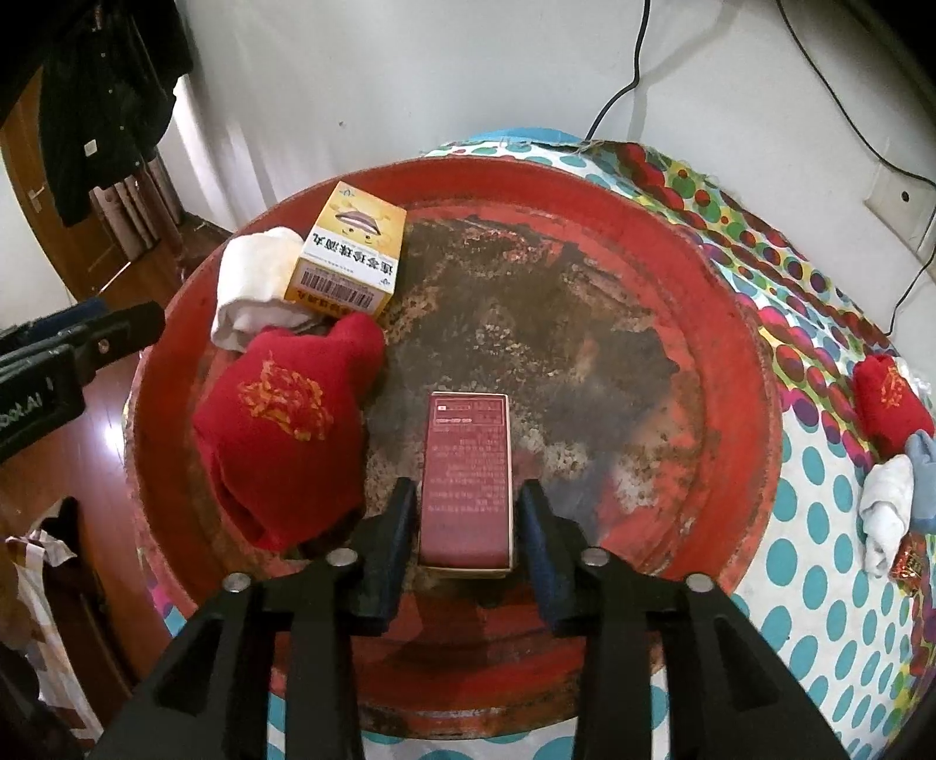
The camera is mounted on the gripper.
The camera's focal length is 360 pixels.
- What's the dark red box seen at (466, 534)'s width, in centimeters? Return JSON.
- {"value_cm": 2.8}
